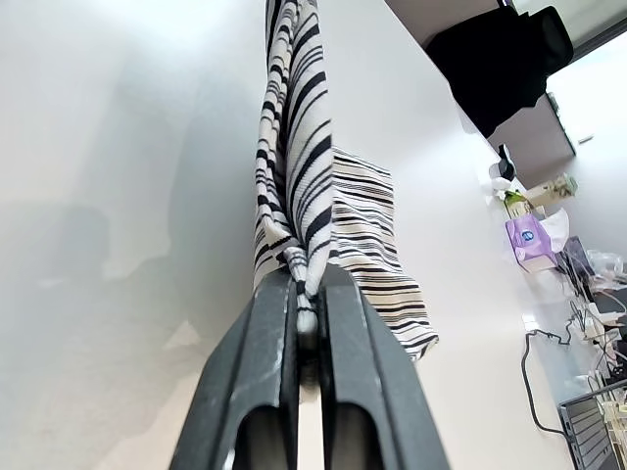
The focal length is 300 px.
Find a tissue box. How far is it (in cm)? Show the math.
Location: (530, 240)
Endpoints: (522, 217), (539, 270)
Span in the image = √((539 - 522)² + (270 - 217)²) = 56 px
True span ≈ 13.7 cm
Depth = focal length · true span / span in the image = 300 · 13.7 / 56 = 73.4 cm
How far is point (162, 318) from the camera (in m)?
0.163
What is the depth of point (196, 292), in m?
0.180
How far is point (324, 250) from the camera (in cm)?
8.7
